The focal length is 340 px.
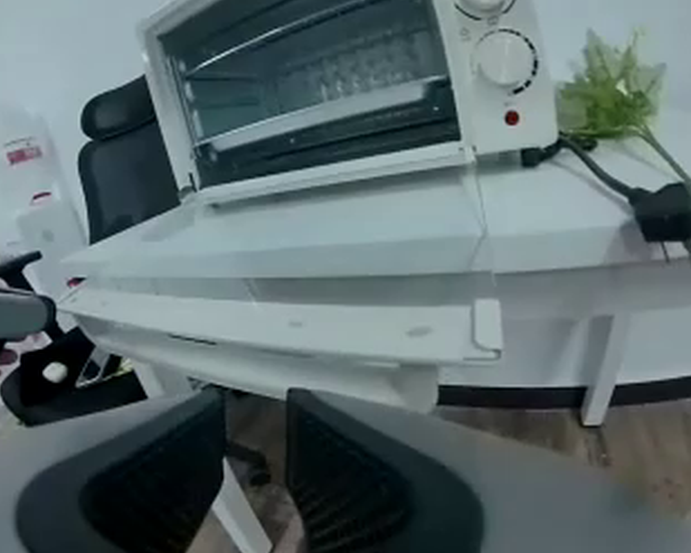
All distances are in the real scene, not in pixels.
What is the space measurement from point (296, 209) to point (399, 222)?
0.133 meters

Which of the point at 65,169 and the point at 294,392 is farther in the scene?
the point at 65,169

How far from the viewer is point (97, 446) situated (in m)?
0.056

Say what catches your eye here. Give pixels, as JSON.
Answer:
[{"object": "toaster oven", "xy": [334, 54]}]

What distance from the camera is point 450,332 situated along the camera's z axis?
5.07 inches

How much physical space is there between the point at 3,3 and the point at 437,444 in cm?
226.4

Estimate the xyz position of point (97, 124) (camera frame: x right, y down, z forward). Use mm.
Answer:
(-767, -471, 802)

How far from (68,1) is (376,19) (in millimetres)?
1369

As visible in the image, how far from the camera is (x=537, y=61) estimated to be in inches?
9.01

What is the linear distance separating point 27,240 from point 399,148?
1519 mm

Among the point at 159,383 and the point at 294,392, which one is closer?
the point at 294,392

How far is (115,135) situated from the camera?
819 mm

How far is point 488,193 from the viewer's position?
250mm

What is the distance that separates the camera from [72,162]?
108.5 cm

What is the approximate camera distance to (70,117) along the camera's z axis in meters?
0.976

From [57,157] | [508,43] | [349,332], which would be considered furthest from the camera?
[57,157]

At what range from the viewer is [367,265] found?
205 millimetres

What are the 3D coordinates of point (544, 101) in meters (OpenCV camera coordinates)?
(0.167, -0.132, 0.243)
